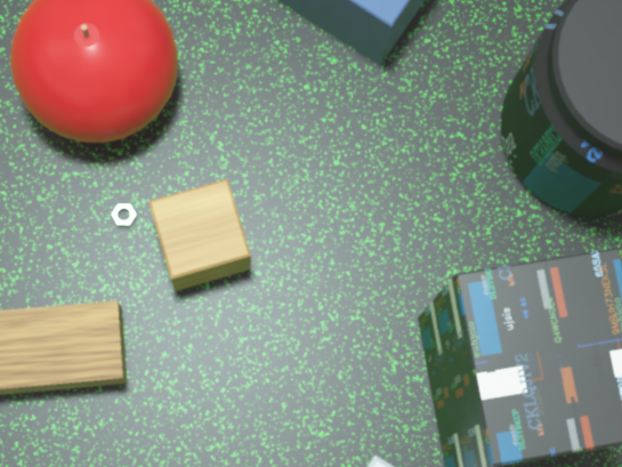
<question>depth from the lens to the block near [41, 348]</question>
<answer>Approximately 631 mm.</answer>
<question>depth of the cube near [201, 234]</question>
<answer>Approximately 632 mm.</answer>
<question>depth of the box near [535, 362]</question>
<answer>Approximately 539 mm.</answer>
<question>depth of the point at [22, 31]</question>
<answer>Approximately 626 mm.</answer>
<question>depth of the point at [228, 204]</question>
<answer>Approximately 635 mm.</answer>
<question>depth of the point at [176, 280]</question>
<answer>Approximately 635 mm.</answer>
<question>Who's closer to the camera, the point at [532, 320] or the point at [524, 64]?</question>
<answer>The point at [532, 320].</answer>
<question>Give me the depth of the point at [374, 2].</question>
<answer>Approximately 635 mm.</answer>
